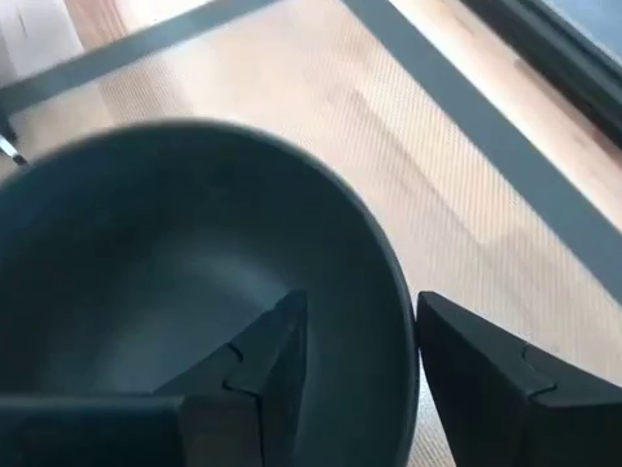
In camera coordinates, pixel (618, 235) has a depth of 18.8 centimeters.
Going straight from pixel (192, 97) to pixel (421, 397) covers 19.8 centimeters.
The camera's distance to pixel (139, 116) is greater than its distance to pixel (610, 418) by 19.9 centimeters.
Pixel (610, 376) has a depth from the camera of 16.3 centimeters.
Pixel (421, 397) lies at roughly 16.7 centimeters from the camera.
